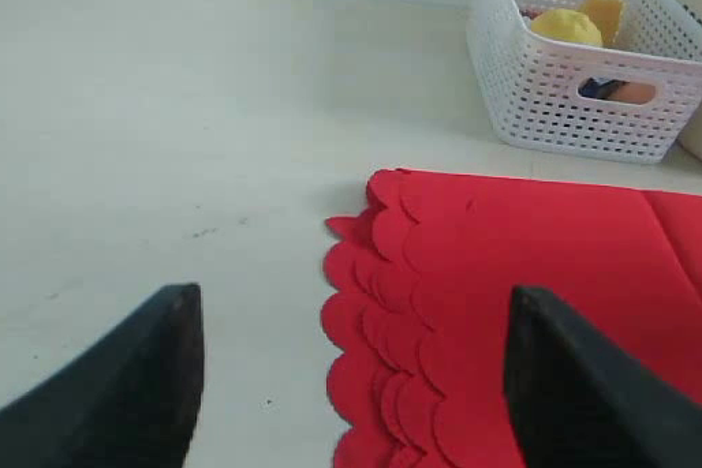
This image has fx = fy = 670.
Q1. Should you shift left or right to be lined up with the red cloth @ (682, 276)?
A1. right

Q2. what is distance of the red cloth to the camera
I need it in centimeters. Digits only.
A2. 39.2

